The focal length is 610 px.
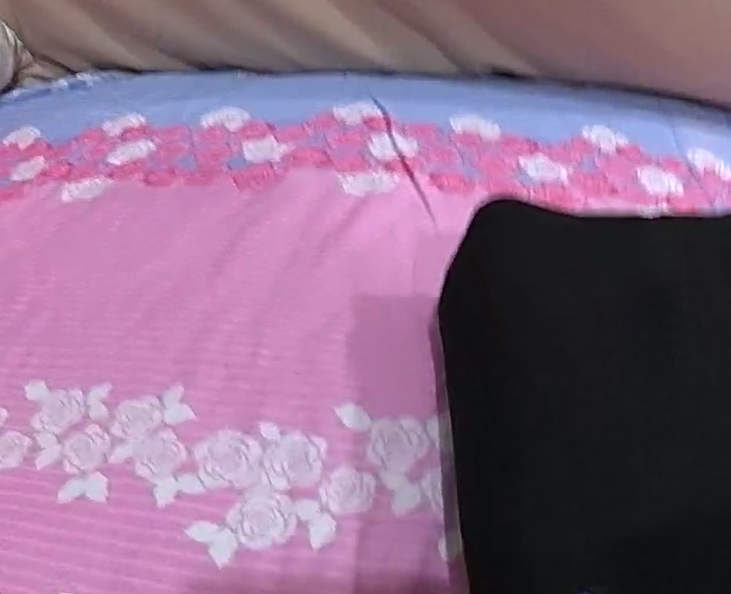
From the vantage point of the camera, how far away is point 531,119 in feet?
1.536

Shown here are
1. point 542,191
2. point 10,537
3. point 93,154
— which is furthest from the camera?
point 93,154

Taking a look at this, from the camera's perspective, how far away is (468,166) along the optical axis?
0.403m

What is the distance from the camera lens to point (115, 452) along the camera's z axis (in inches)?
8.79

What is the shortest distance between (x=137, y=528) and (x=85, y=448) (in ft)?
0.158

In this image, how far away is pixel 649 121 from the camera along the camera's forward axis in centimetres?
47.7

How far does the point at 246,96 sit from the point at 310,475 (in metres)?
0.388

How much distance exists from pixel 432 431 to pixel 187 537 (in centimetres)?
10.0

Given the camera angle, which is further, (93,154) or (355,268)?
(93,154)

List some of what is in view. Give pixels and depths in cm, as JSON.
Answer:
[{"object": "bed", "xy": [153, 332], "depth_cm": 27.7}]

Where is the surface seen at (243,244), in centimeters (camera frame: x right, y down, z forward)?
(-6.6, -3.0, 33.2)

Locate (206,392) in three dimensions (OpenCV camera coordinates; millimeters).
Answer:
(-66, 39, 247)

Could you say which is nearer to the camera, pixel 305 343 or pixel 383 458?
pixel 383 458

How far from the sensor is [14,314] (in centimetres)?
29.3

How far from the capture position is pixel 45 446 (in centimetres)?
22.5

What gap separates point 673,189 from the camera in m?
0.399

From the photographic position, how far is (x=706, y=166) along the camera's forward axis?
431 millimetres

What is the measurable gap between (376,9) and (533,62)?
136mm
